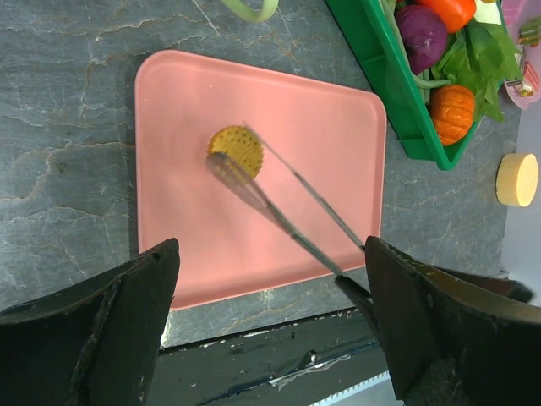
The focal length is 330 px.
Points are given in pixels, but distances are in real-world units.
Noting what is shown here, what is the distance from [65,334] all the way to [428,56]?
43.0cm

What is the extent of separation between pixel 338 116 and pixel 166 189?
0.219 meters

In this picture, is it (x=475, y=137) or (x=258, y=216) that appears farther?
(x=475, y=137)

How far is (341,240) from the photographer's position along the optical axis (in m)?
0.418

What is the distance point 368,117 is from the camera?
42.1 cm

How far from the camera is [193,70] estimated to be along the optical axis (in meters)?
0.287

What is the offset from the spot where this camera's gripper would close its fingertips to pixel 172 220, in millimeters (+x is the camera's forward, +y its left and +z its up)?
(142, 89, 5)

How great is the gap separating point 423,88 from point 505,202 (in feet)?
1.344

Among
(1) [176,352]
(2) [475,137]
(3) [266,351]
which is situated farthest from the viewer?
(2) [475,137]

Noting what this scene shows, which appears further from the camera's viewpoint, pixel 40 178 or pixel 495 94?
pixel 495 94

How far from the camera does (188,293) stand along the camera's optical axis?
0.307 m

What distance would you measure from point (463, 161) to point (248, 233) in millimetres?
446

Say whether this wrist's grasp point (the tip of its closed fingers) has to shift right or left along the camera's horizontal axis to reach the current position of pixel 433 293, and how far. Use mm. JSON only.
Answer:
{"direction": "right", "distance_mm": 43}

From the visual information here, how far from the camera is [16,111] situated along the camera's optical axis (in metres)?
0.224

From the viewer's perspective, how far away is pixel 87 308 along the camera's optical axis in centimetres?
7.8

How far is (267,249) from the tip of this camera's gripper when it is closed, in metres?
0.208

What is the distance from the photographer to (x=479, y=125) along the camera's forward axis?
60.2 centimetres

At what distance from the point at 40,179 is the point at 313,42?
0.961 ft

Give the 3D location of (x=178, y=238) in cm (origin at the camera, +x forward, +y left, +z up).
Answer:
(29.7, 8.7, -3.1)

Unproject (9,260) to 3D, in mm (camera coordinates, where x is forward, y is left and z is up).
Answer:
(231, 187, -40)

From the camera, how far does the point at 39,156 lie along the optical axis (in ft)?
0.767

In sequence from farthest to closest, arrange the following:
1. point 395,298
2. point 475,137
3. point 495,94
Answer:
point 475,137 > point 495,94 > point 395,298

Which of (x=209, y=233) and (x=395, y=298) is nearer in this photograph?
(x=395, y=298)

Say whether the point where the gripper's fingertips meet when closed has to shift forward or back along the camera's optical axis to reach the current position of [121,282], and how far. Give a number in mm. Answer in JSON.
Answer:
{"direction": "back", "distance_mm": 53}

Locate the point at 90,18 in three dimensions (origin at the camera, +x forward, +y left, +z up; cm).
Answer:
(24.2, 13.7, 13.7)

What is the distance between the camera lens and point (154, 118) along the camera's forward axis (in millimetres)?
273

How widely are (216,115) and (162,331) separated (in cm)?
21.9
